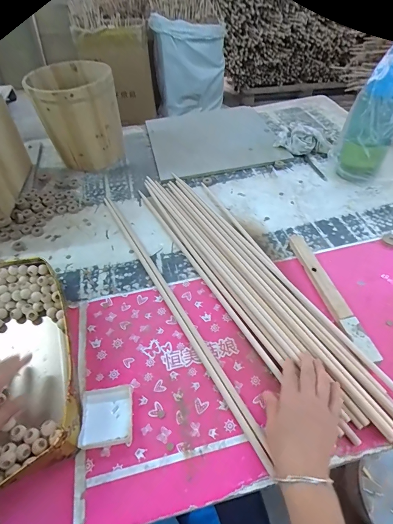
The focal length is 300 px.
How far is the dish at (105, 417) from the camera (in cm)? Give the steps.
Endpoints: (105, 388), (105, 447)
True size ~ 8.7 cm
Apparent size = 447 - 388 = 59 px
Depth = focal length * true size / apparent size = 300 * 8.7 / 59 = 44.2 cm
